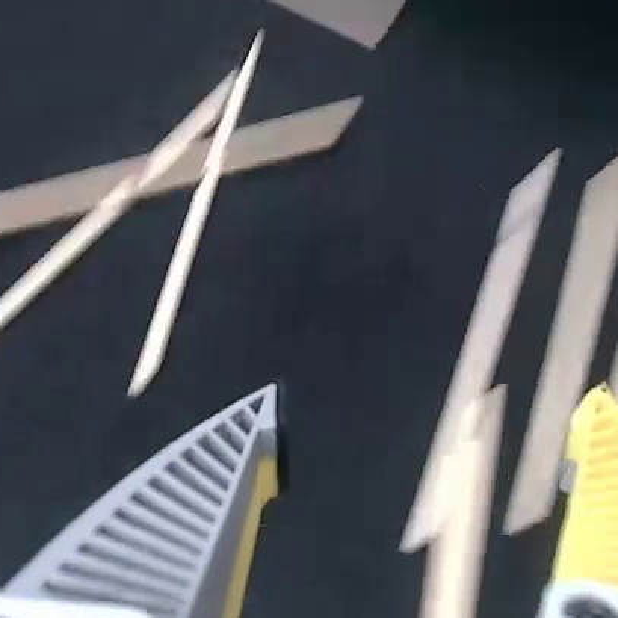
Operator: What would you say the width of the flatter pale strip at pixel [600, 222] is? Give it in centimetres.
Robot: about 2.0 centimeters
